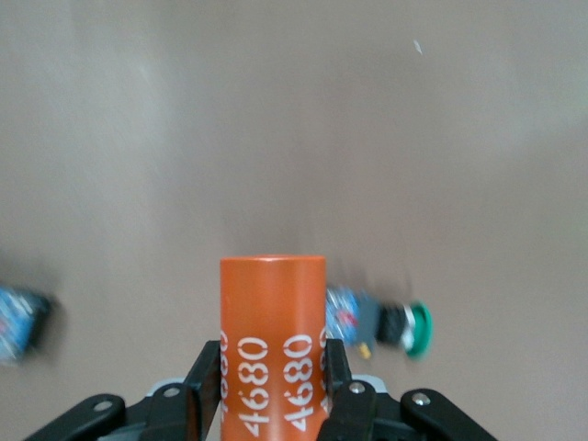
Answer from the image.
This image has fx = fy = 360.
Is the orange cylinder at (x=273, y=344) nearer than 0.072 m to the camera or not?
no

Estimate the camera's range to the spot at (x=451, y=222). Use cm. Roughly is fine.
29 cm

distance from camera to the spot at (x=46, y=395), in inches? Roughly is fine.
8 in

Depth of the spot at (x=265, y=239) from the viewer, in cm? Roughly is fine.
25 cm

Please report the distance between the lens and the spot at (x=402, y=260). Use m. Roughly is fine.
0.27 m

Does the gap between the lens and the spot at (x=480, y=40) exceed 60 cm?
no

